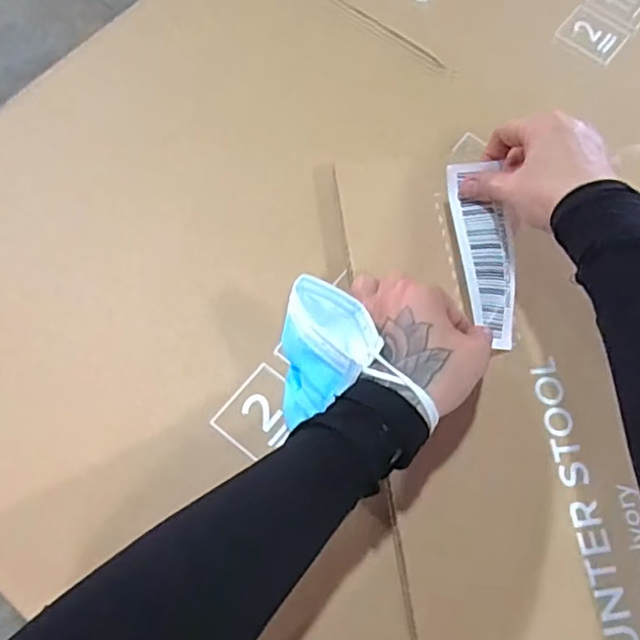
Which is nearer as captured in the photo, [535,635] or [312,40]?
[535,635]

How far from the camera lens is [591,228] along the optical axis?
0.355 m

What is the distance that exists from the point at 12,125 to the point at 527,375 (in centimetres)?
48.5

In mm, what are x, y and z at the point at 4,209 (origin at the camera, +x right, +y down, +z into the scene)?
(-269, -94, 515)

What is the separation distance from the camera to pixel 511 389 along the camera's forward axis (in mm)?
443

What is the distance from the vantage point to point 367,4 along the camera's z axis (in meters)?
0.604

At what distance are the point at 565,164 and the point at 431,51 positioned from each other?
0.253 meters

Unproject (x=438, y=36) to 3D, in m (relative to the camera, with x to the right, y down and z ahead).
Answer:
(0.117, -0.279, 0.595)

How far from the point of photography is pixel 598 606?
39.7 centimetres

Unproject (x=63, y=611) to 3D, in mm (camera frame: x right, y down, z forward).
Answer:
(-117, 134, 277)

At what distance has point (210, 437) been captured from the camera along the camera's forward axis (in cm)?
44.8

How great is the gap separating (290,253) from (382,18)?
0.271 m

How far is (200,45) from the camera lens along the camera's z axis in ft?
1.906

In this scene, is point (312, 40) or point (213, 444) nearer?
point (213, 444)

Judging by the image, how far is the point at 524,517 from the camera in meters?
0.407

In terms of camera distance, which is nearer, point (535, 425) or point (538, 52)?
point (535, 425)

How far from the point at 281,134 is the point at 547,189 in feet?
0.857

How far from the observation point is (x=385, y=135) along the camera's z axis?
1.817ft

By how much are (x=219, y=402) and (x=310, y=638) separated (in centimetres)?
17.5

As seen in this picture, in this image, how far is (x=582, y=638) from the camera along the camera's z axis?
0.386m

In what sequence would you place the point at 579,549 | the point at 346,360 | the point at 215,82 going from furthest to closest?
the point at 215,82 → the point at 579,549 → the point at 346,360

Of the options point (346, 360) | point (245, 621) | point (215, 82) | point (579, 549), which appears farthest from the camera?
point (215, 82)

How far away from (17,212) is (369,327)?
0.332m
